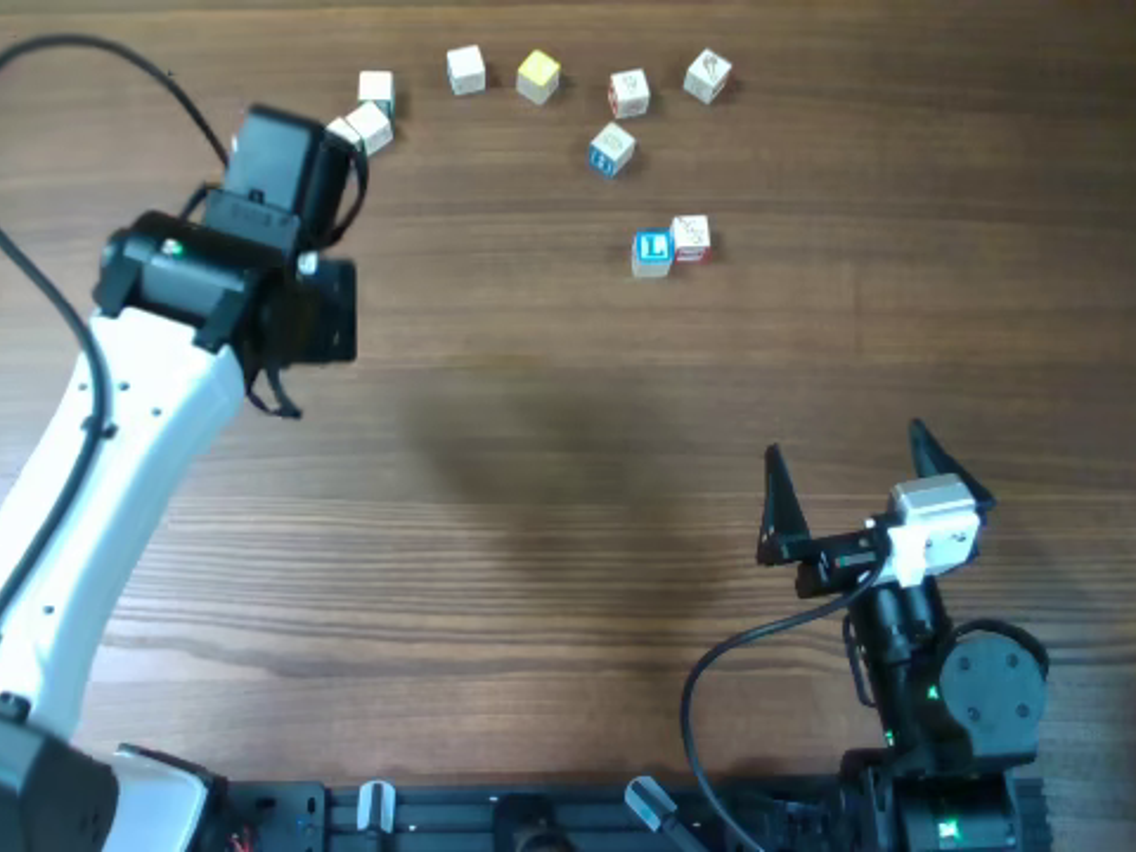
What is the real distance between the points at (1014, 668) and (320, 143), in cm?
46.6
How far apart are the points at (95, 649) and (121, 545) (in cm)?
4.5
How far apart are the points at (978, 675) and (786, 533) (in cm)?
14.1
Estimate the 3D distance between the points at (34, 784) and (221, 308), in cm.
20.7
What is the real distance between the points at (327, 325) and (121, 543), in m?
0.26
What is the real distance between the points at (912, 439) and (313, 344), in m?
0.41
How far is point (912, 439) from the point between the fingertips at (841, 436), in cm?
4.9
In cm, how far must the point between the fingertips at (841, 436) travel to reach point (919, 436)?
5.0
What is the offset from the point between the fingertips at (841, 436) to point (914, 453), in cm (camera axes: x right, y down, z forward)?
5.1, 1.1, 0.2
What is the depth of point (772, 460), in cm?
72.7
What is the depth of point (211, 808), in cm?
70.0
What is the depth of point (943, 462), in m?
0.71
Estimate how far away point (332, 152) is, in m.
0.57
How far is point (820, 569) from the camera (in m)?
0.68
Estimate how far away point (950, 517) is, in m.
0.71
